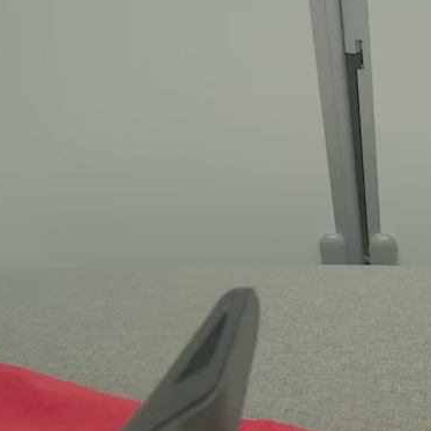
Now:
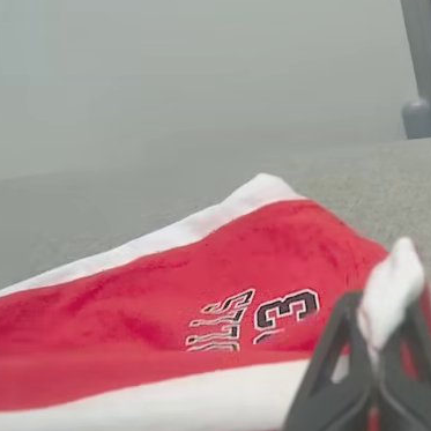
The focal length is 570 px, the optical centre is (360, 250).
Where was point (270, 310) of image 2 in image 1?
hidden
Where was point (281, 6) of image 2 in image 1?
[225, 146]
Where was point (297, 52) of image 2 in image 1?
[233, 185]
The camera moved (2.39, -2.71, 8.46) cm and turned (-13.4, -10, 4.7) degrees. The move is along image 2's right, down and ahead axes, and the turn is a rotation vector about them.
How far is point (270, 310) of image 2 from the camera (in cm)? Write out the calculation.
Same point in image 1: hidden, so can't triangulate
Estimated depth ≈ 26.9 cm
